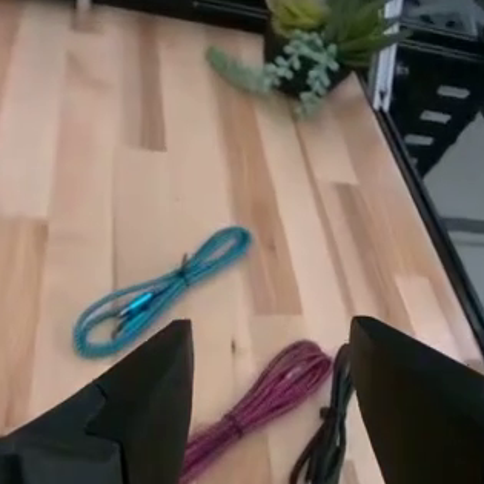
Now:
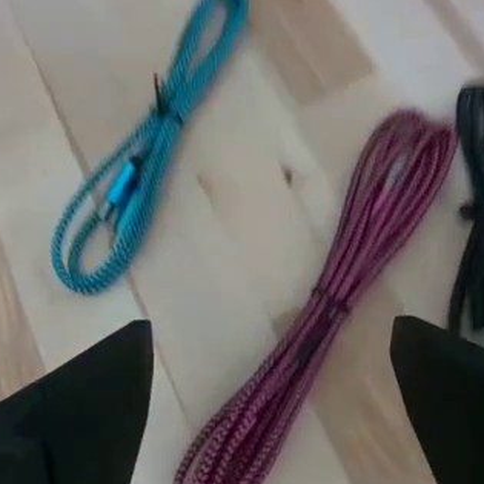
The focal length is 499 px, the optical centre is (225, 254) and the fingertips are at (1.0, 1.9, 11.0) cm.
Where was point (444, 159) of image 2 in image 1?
[323, 375]
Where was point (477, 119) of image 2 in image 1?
[345, 365]
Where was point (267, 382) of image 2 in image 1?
[186, 451]
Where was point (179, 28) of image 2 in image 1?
[206, 237]
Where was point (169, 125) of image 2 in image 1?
[181, 284]
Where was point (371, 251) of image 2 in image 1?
[266, 407]
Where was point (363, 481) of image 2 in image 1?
out of view
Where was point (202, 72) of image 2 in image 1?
[210, 266]
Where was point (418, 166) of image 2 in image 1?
[308, 374]
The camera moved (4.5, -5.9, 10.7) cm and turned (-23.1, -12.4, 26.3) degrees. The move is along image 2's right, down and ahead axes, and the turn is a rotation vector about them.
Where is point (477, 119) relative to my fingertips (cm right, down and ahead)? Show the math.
Match in image 1: (345, 365)
Lens distortion: small
Corrected for the turn = (345, 365) rotated by (23.1, 12.4, -26.3) degrees = (461, 69)
Shift in y = 69 − 119 = -50 px
Pixels from centre = 69 − 254 = -185 px
Depth = (focal length × move down − pixels from centre × move ahead) ÷ shift = (499 × (-5.9) − (-185) × 10.7) ÷ (-50) = (-2944.1 − (-1979.5)) ÷ (-50) = -964.6 ÷ (-50) = 19.3 cm
Right of the camera = (x − centre x) × depth ÷ focal length = (477 − 225) × 19.3 ÷ 499 = 9.7 cm
Down from the camera = (y − centre y) × depth ÷ focal length = (119 − 254) × 19.3 ÷ 499 = -5.2 cm
Offset = (right, down, depth) − fingertips = (9.7, -5.2, 19.3) − (1.0, 1.9, 11.0) = (8.7, -7.1, 8.3) cm
Between the fingers? no
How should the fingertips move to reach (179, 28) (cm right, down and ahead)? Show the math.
Match in image 1: (206, 237)
Lens distortion: small
Corrected for the turn = (206, 237) rotated by (23.1, 12.4, -26.3) degrees = (260, 12)
Shift in x = 260 − 179 = 81 px
Pixels from centre = 260 − 225 = 35 px
Depth = (focal length × move right − pixels from centre × move ahead) ÷ shift = (499 × 4.5 − 35 × 10.7) ÷ 81 = (2245.5 − 374.5) ÷ 81 = 1871 ÷ 81 = 23.1 cm
Right of the camera = (x − centre x) × depth ÷ focal length = (179 − 225) × 23.1 ÷ 499 = -2.1 cm
Down from the camera = (y − centre y) × depth ÷ focal length = (28 − 254) × 23.1 ÷ 499 = -10.5 cm
Offset = (right, down, depth) − fingertips = (-2.1, -10.5, 23.1) − (1.0, 1.9, 11.0) = (-3.1, -12.4, 12.1) cm
Between the fingers? no
